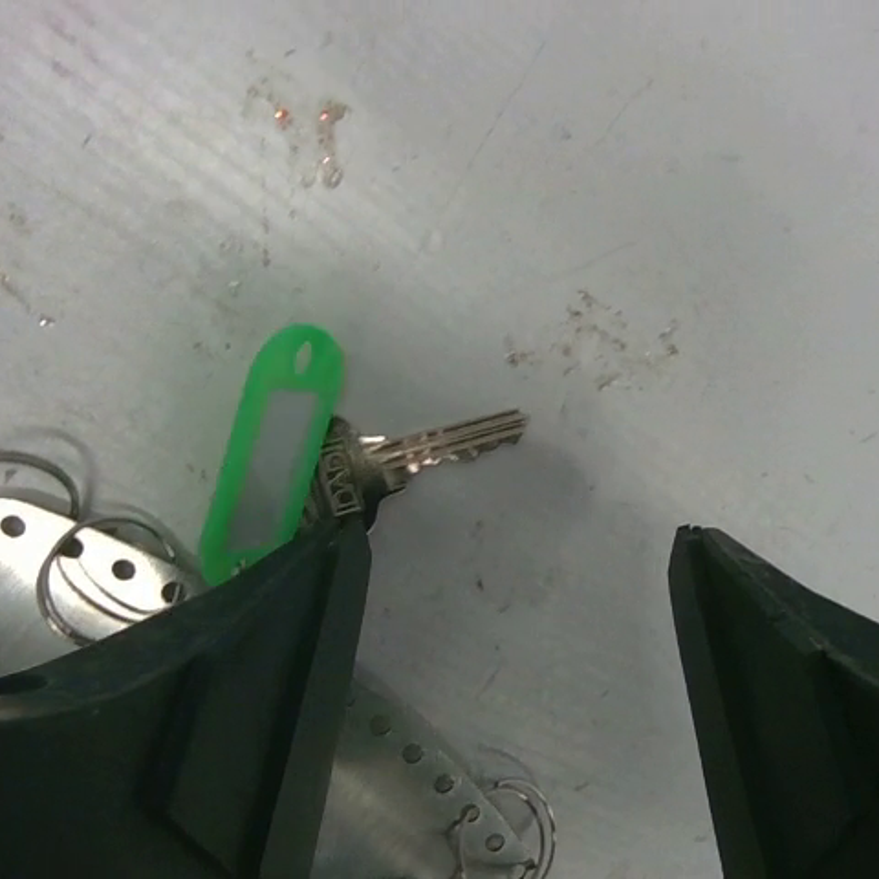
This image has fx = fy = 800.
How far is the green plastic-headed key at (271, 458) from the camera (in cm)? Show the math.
Real size ≈ 1.6 cm
Edge pixels: (228, 445), (314, 471)
Apparent size = √((314 − 228)² + (471 − 445)²) = 90 px
Distance = focal length × real size / apparent size = 800 × 1.6 / 90 = 14.2 cm
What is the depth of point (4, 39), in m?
0.128
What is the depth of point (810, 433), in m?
0.185
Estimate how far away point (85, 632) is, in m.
0.145
